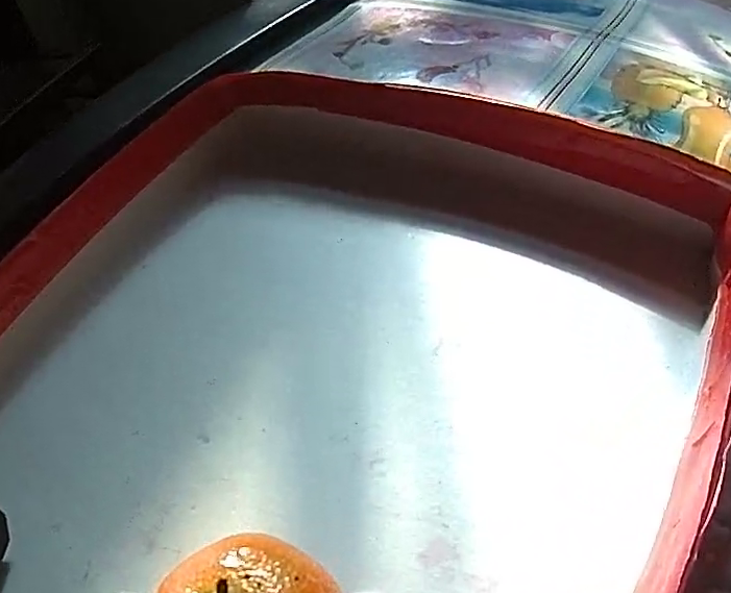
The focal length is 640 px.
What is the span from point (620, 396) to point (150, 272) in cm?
14.9

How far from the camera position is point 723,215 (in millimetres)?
164

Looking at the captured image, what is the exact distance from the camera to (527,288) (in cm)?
17.6

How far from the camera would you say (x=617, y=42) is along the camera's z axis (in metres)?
0.292

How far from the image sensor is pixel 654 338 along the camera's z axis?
15.9cm

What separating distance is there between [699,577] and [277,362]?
11.8 centimetres

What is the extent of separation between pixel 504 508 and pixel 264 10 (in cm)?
33.4

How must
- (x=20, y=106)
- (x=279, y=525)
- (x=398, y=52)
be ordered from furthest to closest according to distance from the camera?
(x=20, y=106) → (x=398, y=52) → (x=279, y=525)

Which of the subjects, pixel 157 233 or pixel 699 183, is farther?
pixel 157 233

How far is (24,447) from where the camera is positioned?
16.2 cm

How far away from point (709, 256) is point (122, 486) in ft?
0.576

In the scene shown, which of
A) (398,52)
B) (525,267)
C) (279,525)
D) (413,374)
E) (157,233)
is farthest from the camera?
(398,52)

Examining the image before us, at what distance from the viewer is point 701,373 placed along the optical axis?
150 millimetres

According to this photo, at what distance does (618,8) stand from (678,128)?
13.6cm

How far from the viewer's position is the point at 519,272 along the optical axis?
0.181 metres

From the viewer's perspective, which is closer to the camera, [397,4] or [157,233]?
[157,233]

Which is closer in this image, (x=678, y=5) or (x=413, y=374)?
(x=413, y=374)

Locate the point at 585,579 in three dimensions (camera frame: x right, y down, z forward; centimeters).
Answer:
(4.8, 5.5, 11.8)

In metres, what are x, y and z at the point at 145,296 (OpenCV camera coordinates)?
(-0.070, -0.001, 0.198)

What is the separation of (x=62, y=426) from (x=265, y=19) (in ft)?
0.913

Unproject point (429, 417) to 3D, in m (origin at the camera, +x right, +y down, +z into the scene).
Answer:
(0.015, 0.028, 0.151)

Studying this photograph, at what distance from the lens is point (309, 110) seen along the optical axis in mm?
235

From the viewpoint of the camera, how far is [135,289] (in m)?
0.202
